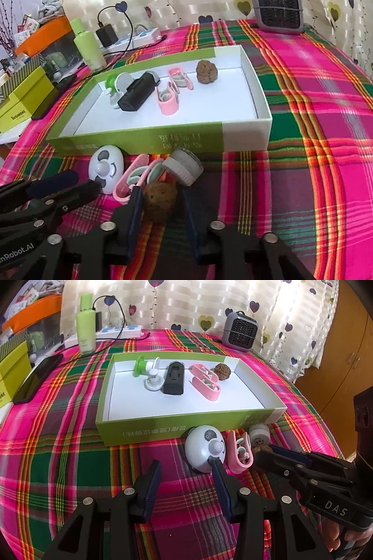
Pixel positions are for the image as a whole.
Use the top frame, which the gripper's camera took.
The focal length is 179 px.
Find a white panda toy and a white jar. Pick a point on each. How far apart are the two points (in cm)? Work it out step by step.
White panda toy: at (107, 168), depth ≈ 14.5 cm
White jar: at (185, 167), depth ≈ 12.0 cm
Offset in the image plane ≈ 6.2 cm
Depth offset = 14.5 - 12.0 = 2.5 cm
Total distance = sqrt(offset in the image plane^2 + depth offset^2) = sqrt(6.2^2 + 2.5^2) = 6.7 cm
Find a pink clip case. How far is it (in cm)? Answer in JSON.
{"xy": [133, 179], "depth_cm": 13.9}
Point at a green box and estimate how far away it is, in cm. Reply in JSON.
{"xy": [133, 138], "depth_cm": 15.1}
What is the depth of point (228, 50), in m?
0.196
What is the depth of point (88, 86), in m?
0.263
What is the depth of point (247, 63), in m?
0.167
